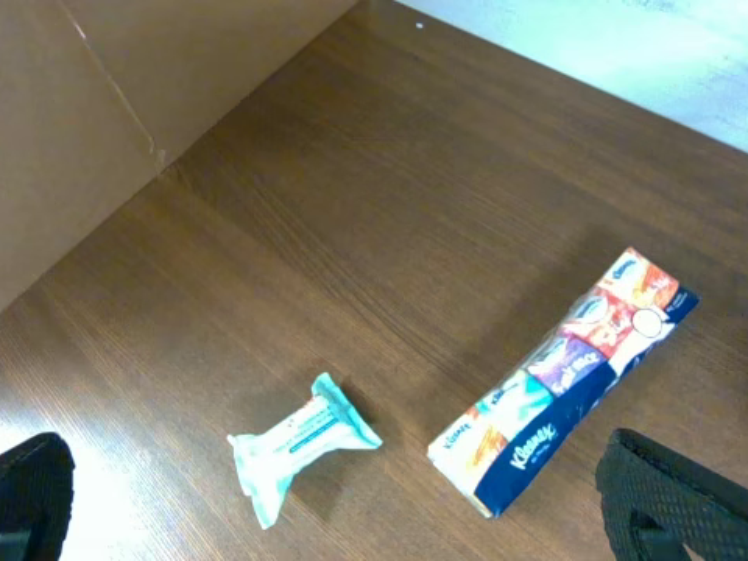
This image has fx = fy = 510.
<question>How far would the fingers have to move in a straight line to touch the teal wipes packet located at column 324, row 427 (inches)? Format: JSON</question>
<answer>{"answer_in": 14.0}</answer>
<question>Going 4 inches along the direction the fingers point: short of the long tissue pack located at column 497, row 444 still? Format: JSON</question>
<answer>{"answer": true}</answer>
<question>Should the TCP slide left or right to align with the long tissue pack located at column 497, row 444? Format: JSON</question>
<answer>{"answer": "right"}</answer>
